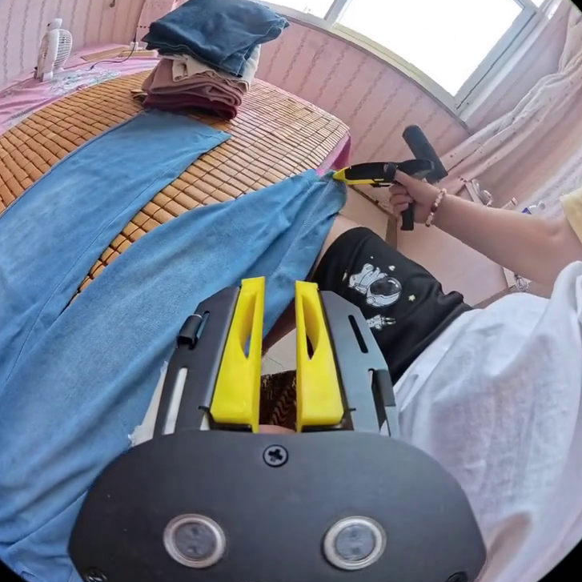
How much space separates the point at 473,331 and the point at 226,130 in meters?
0.659

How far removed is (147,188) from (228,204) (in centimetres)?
14.7

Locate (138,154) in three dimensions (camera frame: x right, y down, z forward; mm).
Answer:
(-309, -274, 339)

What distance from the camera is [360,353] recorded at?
0.268 ft

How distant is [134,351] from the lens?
214mm

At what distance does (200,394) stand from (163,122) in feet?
2.087

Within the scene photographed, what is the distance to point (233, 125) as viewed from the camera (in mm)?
504

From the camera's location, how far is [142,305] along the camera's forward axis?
23.9cm

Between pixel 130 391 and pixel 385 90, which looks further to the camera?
pixel 385 90

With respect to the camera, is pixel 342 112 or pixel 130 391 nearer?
pixel 130 391

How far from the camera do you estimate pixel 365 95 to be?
1.103 meters

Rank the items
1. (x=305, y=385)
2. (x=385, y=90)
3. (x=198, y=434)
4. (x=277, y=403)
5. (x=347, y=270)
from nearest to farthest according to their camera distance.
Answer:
(x=198, y=434) < (x=305, y=385) < (x=347, y=270) < (x=277, y=403) < (x=385, y=90)

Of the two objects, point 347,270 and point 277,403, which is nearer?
point 347,270

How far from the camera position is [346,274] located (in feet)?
1.046

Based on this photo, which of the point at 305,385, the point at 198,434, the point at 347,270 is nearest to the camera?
the point at 198,434

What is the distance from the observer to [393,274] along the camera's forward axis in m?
0.296

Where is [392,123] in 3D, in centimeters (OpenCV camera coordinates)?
(71.3, -113.9, 120.0)

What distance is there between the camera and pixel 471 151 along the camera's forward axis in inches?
39.78

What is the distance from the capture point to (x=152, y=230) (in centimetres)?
28.0

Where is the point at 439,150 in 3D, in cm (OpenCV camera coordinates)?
(108.0, -99.0, 121.4)

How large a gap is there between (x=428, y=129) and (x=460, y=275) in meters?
1.050

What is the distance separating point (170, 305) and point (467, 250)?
1.297 metres

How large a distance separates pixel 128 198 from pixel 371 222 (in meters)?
1.704
